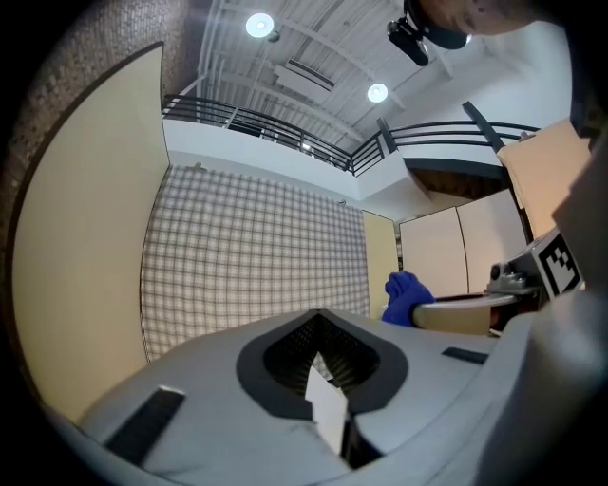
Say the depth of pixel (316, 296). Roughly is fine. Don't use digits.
One hundred eight centimetres.

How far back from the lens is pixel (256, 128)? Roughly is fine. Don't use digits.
Two hundred four centimetres.

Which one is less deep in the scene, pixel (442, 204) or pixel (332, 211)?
Pixel (332, 211).

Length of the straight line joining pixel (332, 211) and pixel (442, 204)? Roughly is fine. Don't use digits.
Two hundred fifty-four centimetres.

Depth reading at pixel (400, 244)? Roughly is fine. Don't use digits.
One hundred eighty-eight centimetres.

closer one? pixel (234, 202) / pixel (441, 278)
Pixel (234, 202).

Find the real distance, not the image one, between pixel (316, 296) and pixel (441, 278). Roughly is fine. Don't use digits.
One hundred forty-nine centimetres.

